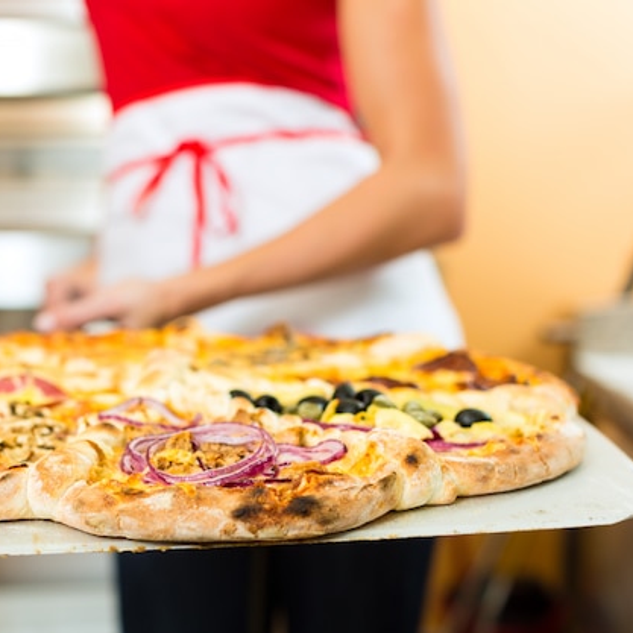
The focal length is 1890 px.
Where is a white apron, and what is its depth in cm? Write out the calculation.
Pixel: (248, 202)
Endpoints: (111, 129), (460, 330)
Size in the image = sqrt((460 - 111)^2 + (330 - 129)^2) = 403 px
Real size: about 37.0 cm
Distance = focal length * real size / size in the image = 1890 * 37.0 / 403 = 173.5 cm
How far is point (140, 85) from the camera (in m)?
1.769
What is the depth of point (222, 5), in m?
1.661
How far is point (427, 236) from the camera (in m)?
1.568
